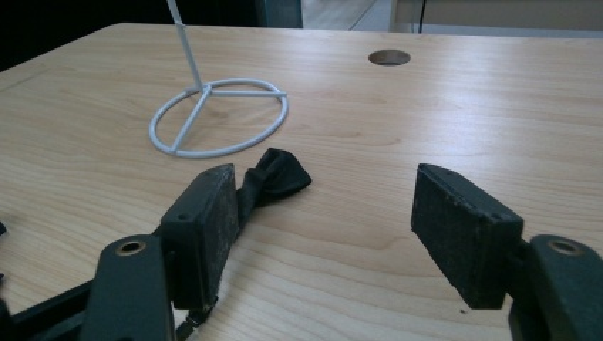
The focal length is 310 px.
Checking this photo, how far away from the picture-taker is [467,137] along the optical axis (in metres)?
0.25

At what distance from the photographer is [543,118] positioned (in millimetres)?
259

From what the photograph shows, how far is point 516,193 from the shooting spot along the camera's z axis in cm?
20.3

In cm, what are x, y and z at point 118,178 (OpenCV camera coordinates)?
(-15.0, 0.7, 25.3)

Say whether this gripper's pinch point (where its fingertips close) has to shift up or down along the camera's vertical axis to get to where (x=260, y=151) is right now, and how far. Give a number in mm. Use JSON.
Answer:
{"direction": "up", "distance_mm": 22}

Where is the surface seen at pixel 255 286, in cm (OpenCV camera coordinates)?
(-2.5, 6.5, 17.3)

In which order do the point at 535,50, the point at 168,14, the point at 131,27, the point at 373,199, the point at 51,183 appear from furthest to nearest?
the point at 168,14
the point at 131,27
the point at 535,50
the point at 51,183
the point at 373,199

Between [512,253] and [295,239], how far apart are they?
0.451ft

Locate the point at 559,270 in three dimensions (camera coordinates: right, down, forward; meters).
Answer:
(0.048, 0.019, 0.057)

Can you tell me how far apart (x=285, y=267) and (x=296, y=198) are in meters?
0.05

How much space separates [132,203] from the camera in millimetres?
229

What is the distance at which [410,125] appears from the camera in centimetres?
26.9

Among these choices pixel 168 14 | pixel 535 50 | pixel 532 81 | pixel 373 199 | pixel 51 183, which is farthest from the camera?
pixel 168 14

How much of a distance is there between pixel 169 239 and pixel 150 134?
0.827 feet

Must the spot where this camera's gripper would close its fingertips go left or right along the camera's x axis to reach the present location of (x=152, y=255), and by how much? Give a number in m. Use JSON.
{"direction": "left", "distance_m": 0.039}

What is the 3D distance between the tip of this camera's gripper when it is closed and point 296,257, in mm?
85

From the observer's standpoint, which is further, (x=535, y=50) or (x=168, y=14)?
(x=168, y=14)

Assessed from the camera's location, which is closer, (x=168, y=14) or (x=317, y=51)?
(x=317, y=51)

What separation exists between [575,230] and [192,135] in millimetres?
291

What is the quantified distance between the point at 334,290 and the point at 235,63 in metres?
0.33

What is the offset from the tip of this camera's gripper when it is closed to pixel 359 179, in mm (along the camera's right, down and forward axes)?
(34, 0, 114)

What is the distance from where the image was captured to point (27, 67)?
469 mm

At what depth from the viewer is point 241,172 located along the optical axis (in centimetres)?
24.4

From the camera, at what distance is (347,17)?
2.43 metres

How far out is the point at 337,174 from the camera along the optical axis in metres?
0.23

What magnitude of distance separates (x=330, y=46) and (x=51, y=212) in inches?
13.89

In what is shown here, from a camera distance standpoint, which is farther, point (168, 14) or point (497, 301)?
point (168, 14)
